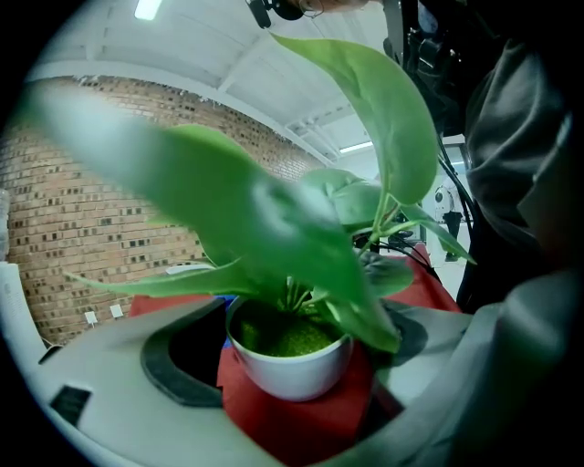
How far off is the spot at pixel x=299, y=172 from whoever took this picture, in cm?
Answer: 295.5cm
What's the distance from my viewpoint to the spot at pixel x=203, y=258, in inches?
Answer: 52.1in
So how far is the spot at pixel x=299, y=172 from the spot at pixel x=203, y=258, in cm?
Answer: 255.7cm
